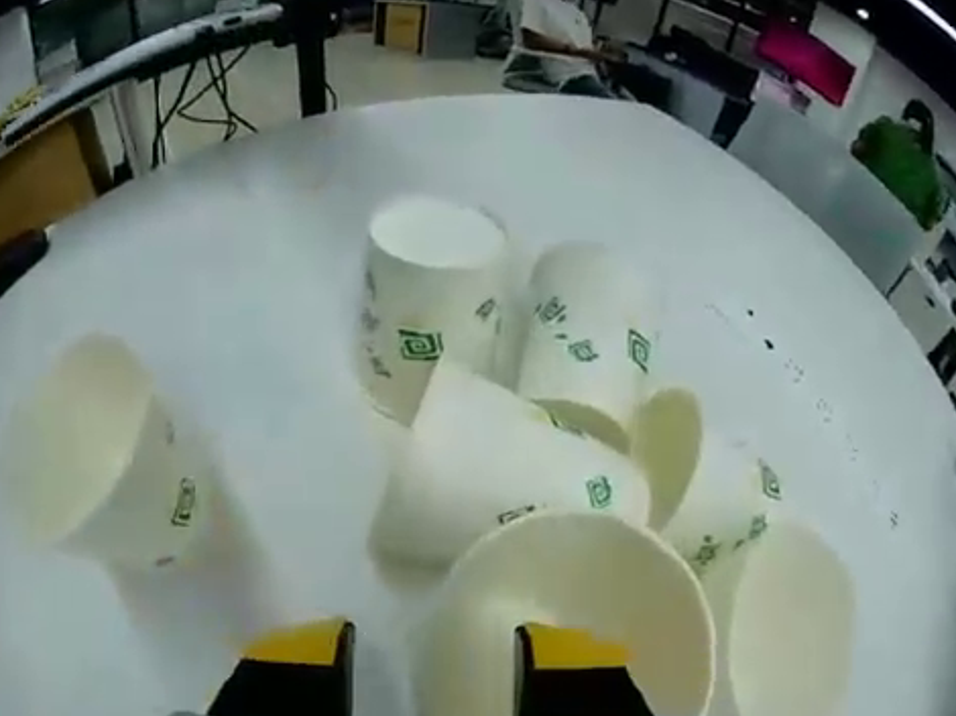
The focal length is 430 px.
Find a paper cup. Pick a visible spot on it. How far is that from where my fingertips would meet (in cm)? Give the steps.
Where the fingertips would meet: pixel (466, 586), depth ≈ 12.8 cm
Paper cup: pixel (436, 253), depth ≈ 13.8 cm
Ahead = object depth − fingertip depth = 13.8 − 12.8 = 1.0 cm
Right of the fingertips ≈ -0.9 cm
Down from the fingertips ≈ -11.0 cm
Straight-line distance = √(ahead² + right² + down²) = √(1.0² + (-0.9)² + (-11.0)²) = 11.1 cm
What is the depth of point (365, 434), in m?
0.193
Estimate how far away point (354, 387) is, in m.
0.206
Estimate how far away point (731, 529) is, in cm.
11.8
